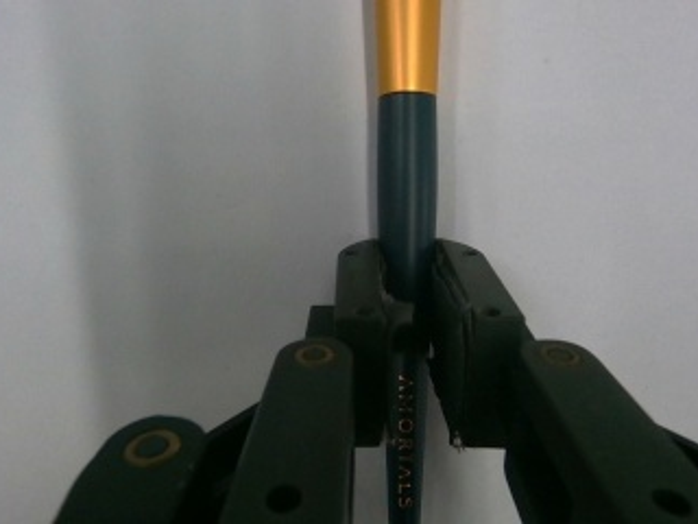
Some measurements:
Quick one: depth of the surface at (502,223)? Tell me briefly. Approximately 10.8 cm.
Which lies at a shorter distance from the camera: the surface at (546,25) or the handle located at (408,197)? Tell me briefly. That's the handle located at (408,197).
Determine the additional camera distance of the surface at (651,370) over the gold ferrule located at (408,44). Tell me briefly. That's about 2.9 cm.
